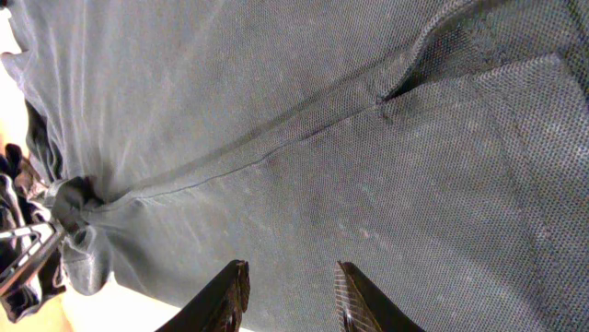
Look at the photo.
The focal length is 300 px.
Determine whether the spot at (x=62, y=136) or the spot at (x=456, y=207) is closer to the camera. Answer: the spot at (x=456, y=207)
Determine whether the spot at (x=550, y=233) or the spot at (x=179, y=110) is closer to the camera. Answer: the spot at (x=550, y=233)
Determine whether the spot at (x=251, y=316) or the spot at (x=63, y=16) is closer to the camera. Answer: the spot at (x=251, y=316)
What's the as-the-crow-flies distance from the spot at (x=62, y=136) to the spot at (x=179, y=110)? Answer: 29.5 centimetres
